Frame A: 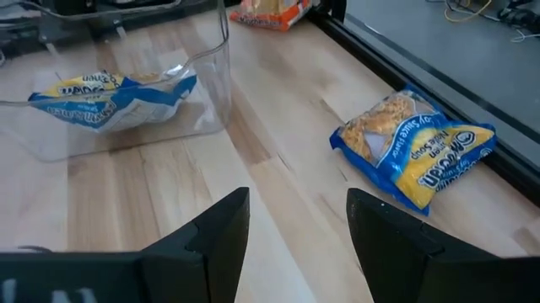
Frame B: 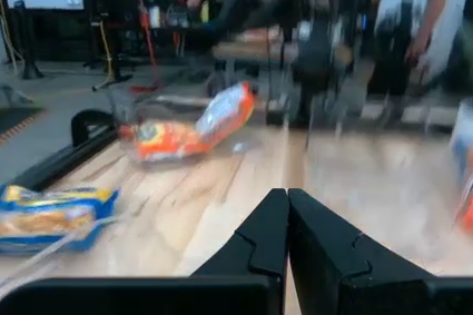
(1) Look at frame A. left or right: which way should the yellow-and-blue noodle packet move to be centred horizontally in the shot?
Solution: left
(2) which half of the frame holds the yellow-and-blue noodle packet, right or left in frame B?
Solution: left
